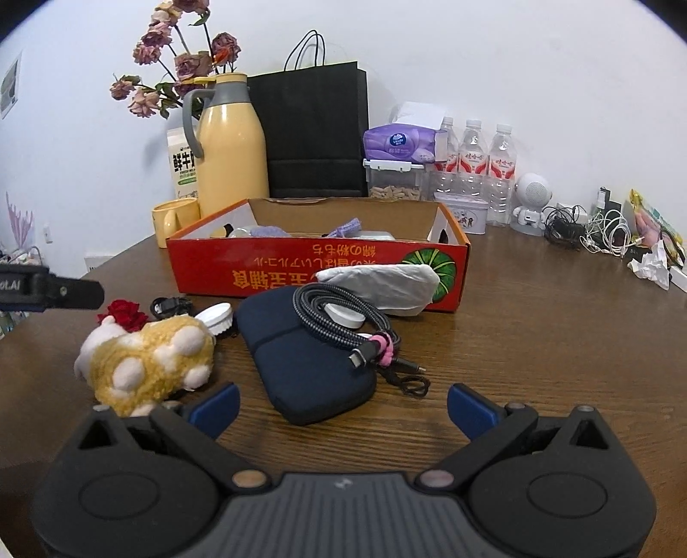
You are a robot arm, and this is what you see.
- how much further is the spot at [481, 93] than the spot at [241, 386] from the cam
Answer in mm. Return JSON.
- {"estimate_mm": 292}
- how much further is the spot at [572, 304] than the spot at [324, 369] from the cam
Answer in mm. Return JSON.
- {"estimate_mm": 121}
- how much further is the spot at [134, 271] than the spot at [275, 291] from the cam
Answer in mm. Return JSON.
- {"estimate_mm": 157}
